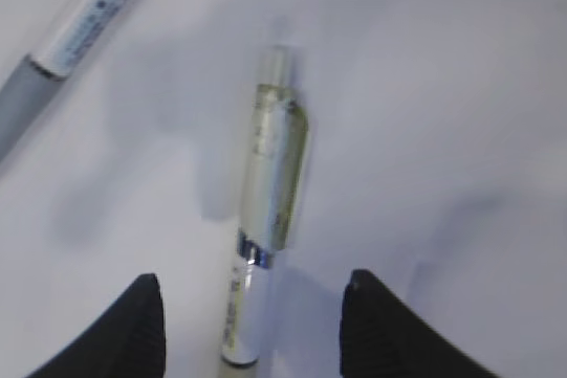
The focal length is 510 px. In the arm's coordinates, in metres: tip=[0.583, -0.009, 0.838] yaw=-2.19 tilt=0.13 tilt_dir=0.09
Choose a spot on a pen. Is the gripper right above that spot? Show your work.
Pen: at (38, 78)
Spot straight below the gripper: (256, 227)
Offset right in the image ≈ -0.062 m
Offset up in the image ≈ 0.043 m
Image right, in the arm's axes = (cos(yaw), sin(yaw)) = (cos(-2.19), sin(-2.19)) = (-0.580, -0.814)
Image up, in the arm's axes = (-sin(yaw), cos(yaw)) = (0.814, -0.580)
Move = offset right × image right + offset up × image up = -0.062 × (-0.580, -0.814) + 0.043 × (0.814, -0.580) = (0.071, 0.026) m
Goal = tip + move = (0.583, -0.009) + (0.071, 0.026) = (0.654, 0.017) m
Length of the move = √(0.071² + 0.026²) = 0.076 m
Lined up (within 0.02 m)? 0.076 ≥ 0.02, so no
